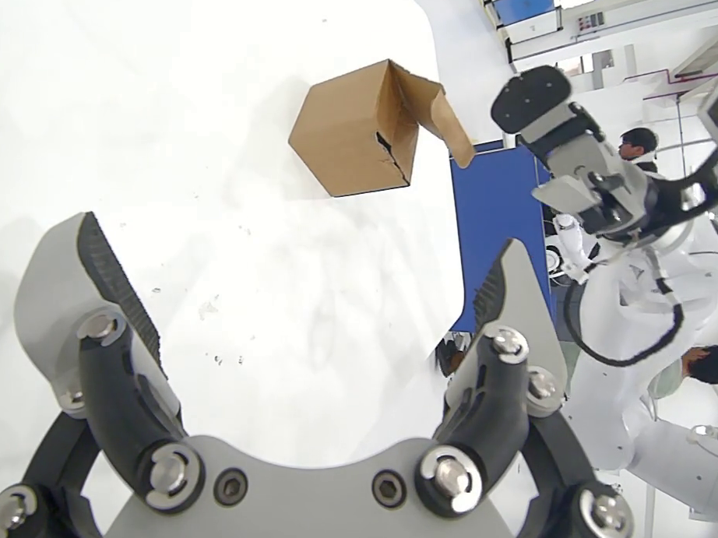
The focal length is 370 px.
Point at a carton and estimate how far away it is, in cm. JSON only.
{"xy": [352, 142], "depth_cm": 30.4}
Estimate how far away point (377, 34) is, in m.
0.507
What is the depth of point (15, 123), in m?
0.161
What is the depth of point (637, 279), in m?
0.327
